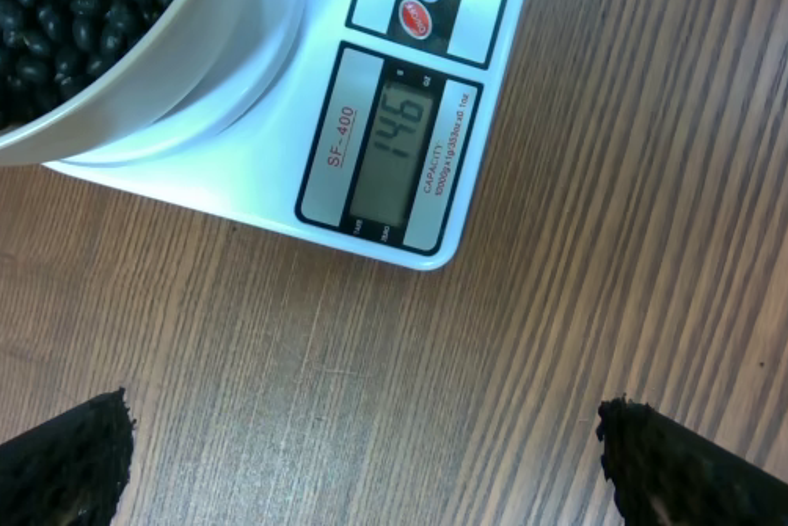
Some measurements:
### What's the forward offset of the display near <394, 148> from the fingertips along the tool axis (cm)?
Looks like 11.4 cm.

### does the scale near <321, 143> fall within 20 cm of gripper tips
Yep.

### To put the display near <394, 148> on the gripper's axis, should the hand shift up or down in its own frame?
Move the gripper up.

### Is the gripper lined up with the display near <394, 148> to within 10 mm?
Nope.

